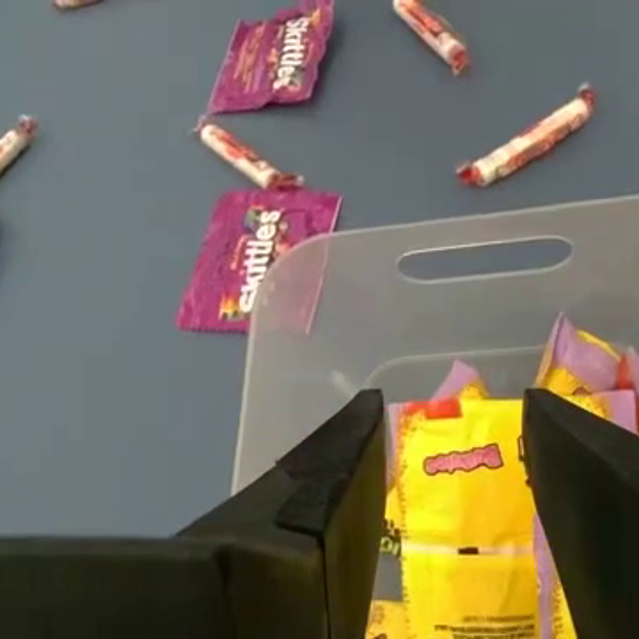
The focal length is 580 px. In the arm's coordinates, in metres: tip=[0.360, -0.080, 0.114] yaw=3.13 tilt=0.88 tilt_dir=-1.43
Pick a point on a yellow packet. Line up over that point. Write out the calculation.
Yellow packet: pixel (462, 489)
Going straight down, the gripper lands at: (478, 508)
Error right in the image ≈ -0.004 m
Error up in the image ≈ 0.006 m
Image right, in the arm's axes = (cos(yaw), sin(yaw)) = (cos(3.13), sin(3.13)) = (-1.000, 0.012)
Image up, in the arm's axes = (-sin(yaw), cos(yaw)) = (-0.012, -1.000)
Move = error right * image right + error up * image up = -0.004 * (-1.000, 0.012) + 0.006 * (-0.012, -1.000) = (0.004, -0.006) m
Goal = tip + move = (0.360, -0.080) + (0.004, -0.006) = (0.364, -0.086) m
Distance to move = sqrt(0.004^2 + (-0.006)^2) = 0.007 m
Lined up before moving (within 0.02 m)? 0.007 < 0.02, so yes
